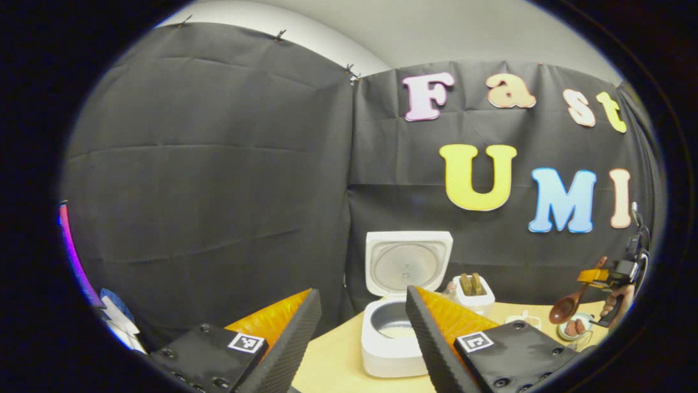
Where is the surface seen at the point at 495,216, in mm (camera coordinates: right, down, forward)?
(646, 95, 724)

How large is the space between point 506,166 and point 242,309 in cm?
135.9

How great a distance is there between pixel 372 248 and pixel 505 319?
645mm

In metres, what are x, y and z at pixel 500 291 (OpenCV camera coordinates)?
(0.718, 0.515, 0.664)

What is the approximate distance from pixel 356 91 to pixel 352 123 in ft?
1.105

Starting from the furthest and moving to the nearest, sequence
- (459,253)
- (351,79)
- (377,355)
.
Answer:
(351,79) > (459,253) > (377,355)

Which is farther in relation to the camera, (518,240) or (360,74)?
(360,74)

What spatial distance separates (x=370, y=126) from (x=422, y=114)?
35.2cm

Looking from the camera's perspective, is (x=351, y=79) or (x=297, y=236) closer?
(x=297, y=236)

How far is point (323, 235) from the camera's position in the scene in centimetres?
106.7

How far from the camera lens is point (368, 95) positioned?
4.128 ft

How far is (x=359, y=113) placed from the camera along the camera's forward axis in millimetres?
1287

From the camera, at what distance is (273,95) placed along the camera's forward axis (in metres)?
0.826

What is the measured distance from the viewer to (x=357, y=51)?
2.530 meters

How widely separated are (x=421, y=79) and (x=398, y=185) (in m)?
0.788

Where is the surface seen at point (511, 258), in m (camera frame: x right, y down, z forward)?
(0.726, 0.312, 0.659)

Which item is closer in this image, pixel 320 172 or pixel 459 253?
pixel 459 253

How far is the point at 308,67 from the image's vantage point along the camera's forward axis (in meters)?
0.994

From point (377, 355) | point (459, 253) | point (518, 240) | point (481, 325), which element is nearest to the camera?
point (481, 325)

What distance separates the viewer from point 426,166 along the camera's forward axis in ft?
3.109

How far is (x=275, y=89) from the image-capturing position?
2.710ft

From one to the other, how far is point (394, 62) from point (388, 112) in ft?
9.831

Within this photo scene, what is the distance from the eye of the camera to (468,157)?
0.800 meters
